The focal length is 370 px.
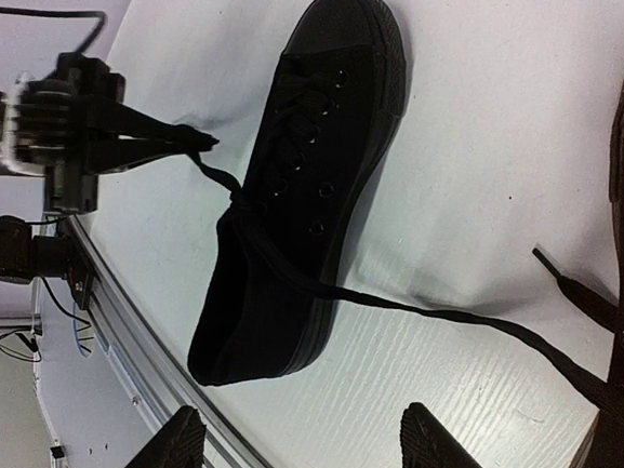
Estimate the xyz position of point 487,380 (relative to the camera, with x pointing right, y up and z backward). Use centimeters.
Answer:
(8.9, -7.5, -16.6)

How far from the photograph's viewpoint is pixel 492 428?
160 millimetres

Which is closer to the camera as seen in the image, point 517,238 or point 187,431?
point 187,431

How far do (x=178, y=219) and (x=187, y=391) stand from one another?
0.522ft

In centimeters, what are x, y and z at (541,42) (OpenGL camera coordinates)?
(12.4, 10.2, -15.6)

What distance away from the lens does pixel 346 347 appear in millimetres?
218

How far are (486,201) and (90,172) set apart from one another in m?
0.22

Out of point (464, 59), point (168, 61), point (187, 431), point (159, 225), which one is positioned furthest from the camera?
point (168, 61)

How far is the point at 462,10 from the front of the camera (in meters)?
0.18

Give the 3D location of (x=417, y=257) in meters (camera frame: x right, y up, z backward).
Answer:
(0.057, -0.013, -0.195)

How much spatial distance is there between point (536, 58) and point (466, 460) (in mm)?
190

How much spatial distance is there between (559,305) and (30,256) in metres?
0.58

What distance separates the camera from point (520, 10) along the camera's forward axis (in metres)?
0.16

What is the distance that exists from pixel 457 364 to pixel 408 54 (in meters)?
0.18

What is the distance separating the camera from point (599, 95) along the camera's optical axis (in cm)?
13.8

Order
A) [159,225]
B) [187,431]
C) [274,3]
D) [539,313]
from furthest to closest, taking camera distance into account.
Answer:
1. [159,225]
2. [274,3]
3. [539,313]
4. [187,431]

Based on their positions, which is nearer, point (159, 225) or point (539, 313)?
point (539, 313)

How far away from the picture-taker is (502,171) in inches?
6.71

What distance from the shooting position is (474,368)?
0.17m

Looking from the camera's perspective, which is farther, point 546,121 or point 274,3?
point 274,3

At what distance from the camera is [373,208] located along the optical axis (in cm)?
21.4

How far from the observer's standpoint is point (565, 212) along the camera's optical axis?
0.492ft

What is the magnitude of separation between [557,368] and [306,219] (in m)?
0.14
